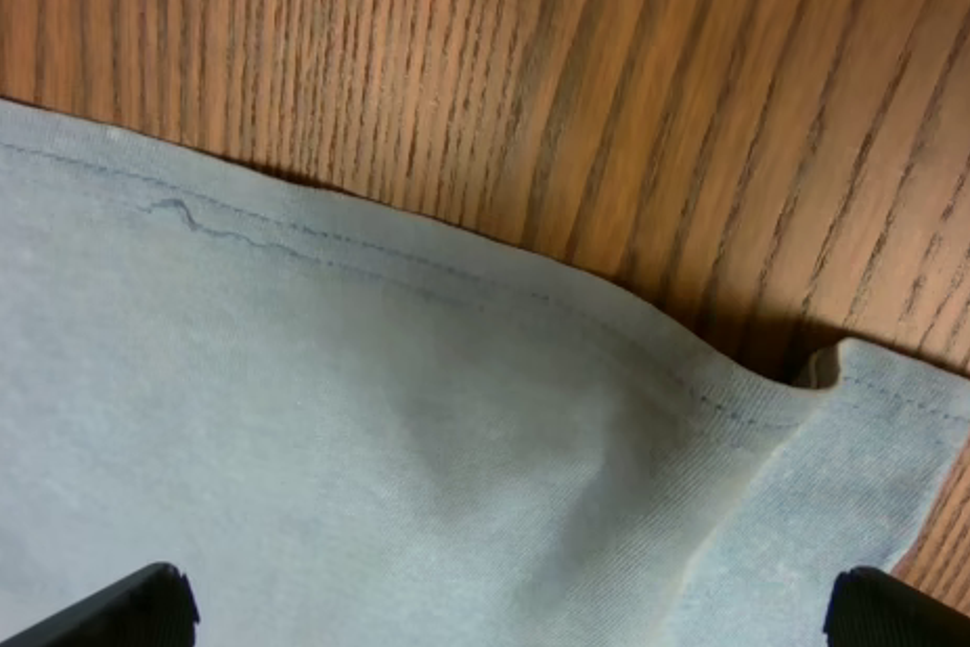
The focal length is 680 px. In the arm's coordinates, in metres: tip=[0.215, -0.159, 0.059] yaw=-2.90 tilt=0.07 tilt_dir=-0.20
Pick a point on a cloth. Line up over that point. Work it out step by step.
Cloth: at (512, 522)
Spot straight below the gripper: (530, 389)
Gap right in the image ~ -0.004 m
Gap up in the image ~ -0.038 m
Image right, in the arm's axes = (cos(yaw), sin(yaw)) = (cos(-2.90), sin(-2.90)) = (-0.971, -0.239)
Image up, in the arm's axes = (-sin(yaw), cos(yaw)) = (0.239, -0.971)
Move = gap right * image right + gap up * image up = -0.004 * (-0.971, -0.239) + (-0.038) * (0.239, -0.971) = (-0.005, 0.038) m
Target = tip + move = (0.215, -0.159) + (-0.005, 0.038) = (0.210, -0.121) m
Distance to move = sqrt((-0.005)**2 + 0.038**2) = 0.038 m
Already lined up (within 0.02 m)? 0.038 >= 0.02, so no
